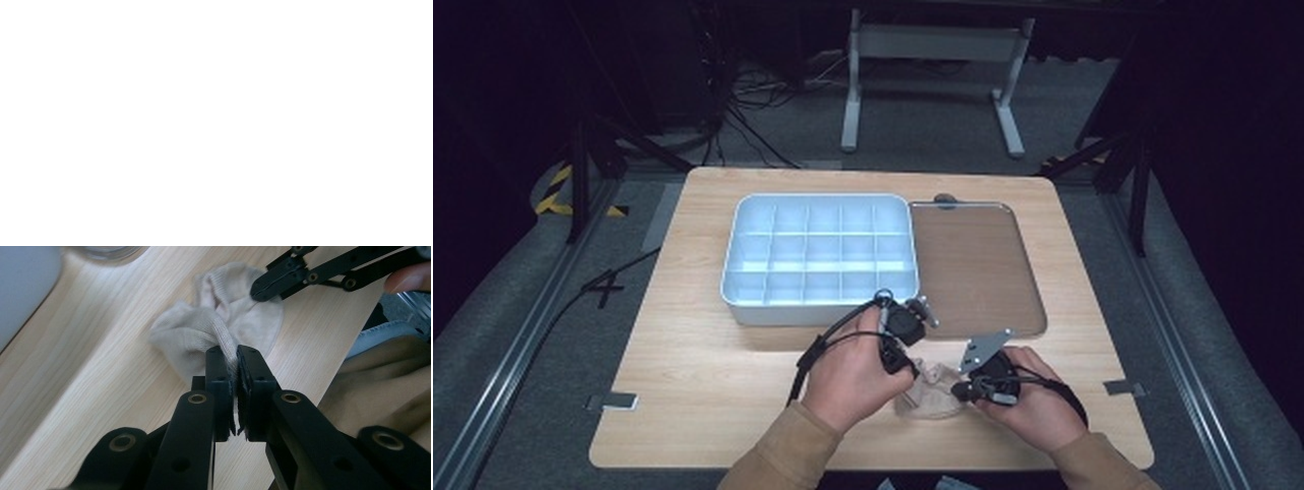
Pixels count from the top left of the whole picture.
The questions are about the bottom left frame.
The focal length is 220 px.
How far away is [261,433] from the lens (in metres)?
0.086

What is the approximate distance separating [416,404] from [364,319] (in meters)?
0.106

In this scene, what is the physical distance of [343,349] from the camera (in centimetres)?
20.7

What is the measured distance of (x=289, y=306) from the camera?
0.637 ft

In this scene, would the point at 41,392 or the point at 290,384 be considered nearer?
the point at 41,392

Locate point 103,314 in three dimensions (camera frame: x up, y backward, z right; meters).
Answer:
(0.039, -0.159, -0.081)

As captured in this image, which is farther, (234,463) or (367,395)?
(367,395)

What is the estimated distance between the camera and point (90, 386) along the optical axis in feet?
0.512

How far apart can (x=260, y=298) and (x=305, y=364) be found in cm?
7.3

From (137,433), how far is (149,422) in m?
0.108

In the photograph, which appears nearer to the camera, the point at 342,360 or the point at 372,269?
the point at 372,269

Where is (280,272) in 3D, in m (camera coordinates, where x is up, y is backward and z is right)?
(0.066, -0.154, 0.046)

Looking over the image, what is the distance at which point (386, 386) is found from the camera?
0.784 ft

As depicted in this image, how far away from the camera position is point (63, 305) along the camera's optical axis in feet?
0.502

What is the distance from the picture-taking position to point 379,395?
233 mm

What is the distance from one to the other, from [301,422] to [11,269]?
0.151m

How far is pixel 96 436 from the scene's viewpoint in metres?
0.156

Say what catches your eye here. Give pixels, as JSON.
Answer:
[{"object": "beige sock", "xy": [223, 322]}]
